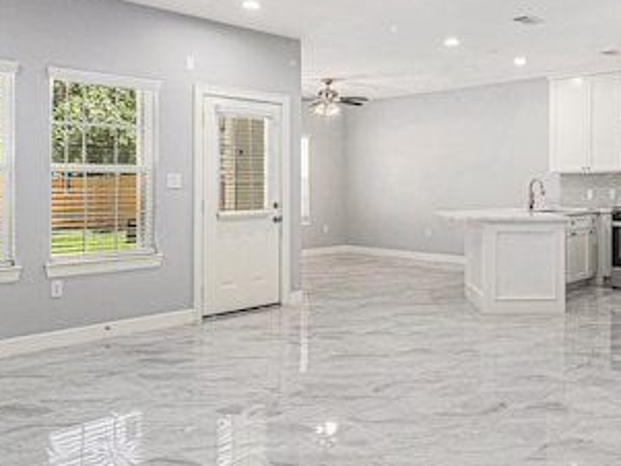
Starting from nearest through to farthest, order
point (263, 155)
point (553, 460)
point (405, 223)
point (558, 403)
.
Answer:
1. point (553, 460)
2. point (558, 403)
3. point (263, 155)
4. point (405, 223)

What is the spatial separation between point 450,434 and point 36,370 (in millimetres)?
2835

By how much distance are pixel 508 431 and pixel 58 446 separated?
2.16 metres

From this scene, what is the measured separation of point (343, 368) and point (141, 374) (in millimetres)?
1324

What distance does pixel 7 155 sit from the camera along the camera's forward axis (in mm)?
5082

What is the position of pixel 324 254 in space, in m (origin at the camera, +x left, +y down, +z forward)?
(-0.26, 0.34, 11.40)

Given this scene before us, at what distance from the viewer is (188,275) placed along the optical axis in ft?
20.2

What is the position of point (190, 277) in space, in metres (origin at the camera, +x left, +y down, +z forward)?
(1.05, 0.38, 6.18)

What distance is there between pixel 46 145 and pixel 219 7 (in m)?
1.81

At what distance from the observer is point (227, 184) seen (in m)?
6.47

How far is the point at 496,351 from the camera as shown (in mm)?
5032

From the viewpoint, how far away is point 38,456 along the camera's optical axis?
3253 mm

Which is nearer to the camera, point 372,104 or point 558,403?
point 558,403

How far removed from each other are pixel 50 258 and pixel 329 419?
109 inches

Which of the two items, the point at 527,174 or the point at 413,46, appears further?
the point at 527,174

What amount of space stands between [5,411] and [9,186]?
6.11ft

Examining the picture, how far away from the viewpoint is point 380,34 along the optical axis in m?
6.67

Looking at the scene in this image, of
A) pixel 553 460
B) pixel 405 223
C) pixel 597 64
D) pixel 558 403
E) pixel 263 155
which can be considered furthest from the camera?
pixel 405 223

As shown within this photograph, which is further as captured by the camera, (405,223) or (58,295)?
(405,223)

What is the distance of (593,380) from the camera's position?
4.25 m

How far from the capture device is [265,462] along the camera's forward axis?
3111 millimetres

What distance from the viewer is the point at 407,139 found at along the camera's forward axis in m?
10.9

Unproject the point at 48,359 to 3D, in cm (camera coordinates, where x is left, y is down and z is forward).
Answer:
(183, 88, 499)
